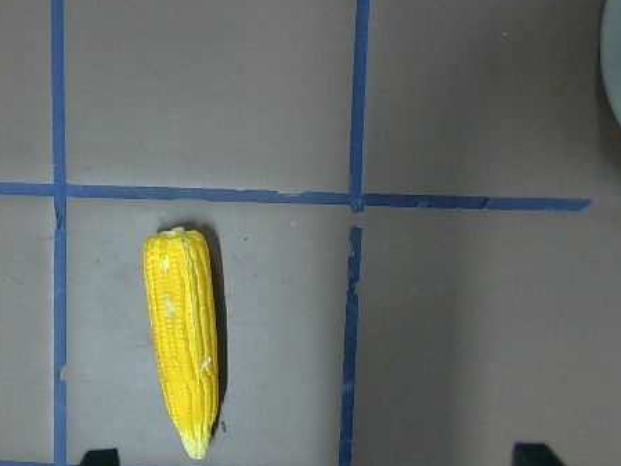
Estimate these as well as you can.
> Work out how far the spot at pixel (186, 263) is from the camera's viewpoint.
0.476 meters.
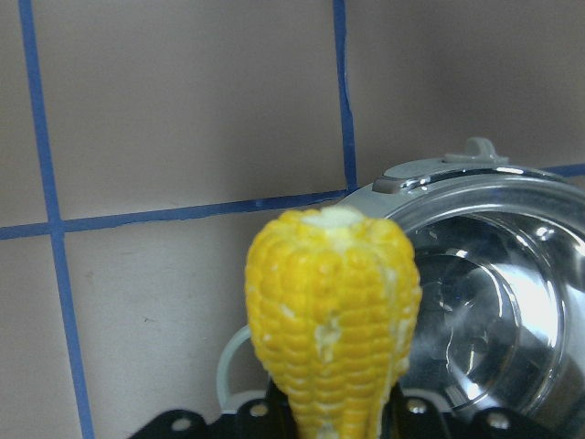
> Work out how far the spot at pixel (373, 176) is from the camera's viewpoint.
0.359 meters.
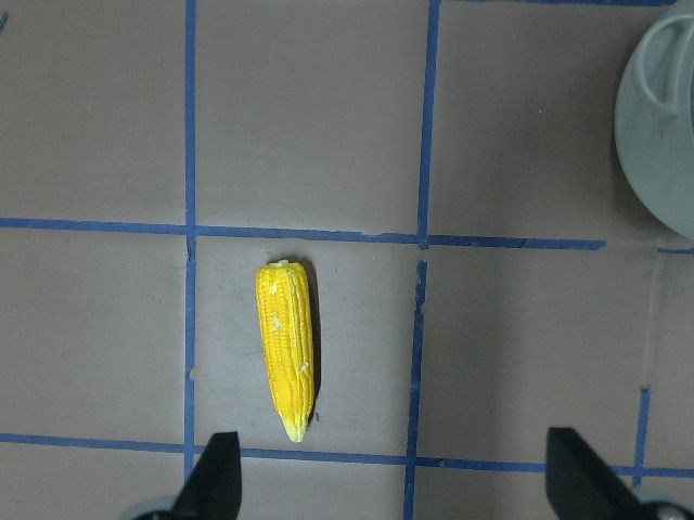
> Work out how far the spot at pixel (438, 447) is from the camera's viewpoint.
0.539 meters.
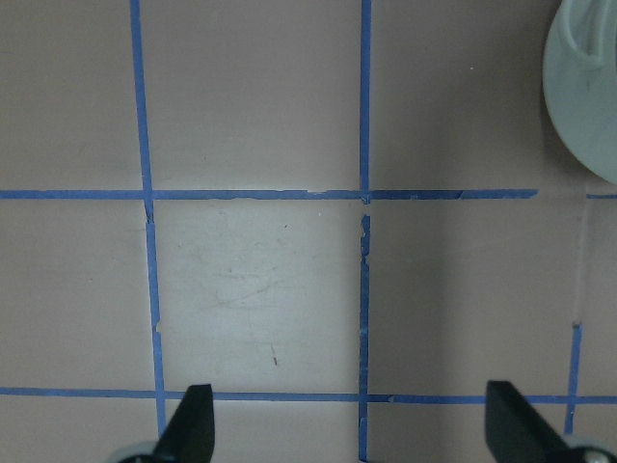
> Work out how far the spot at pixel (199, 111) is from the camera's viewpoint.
0.480 meters.
